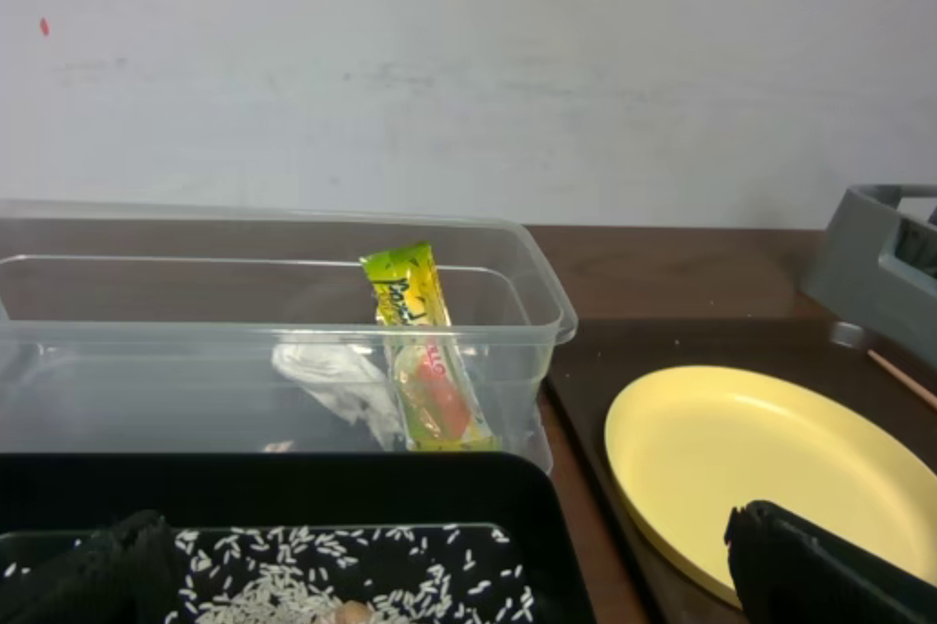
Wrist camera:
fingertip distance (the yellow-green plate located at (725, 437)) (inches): 12.6
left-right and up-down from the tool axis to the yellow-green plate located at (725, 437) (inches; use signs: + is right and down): [6.7, 5.9]
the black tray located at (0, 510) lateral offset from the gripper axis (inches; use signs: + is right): -7.8
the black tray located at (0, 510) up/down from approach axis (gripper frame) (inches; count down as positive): 4.5
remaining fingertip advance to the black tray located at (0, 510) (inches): 4.9
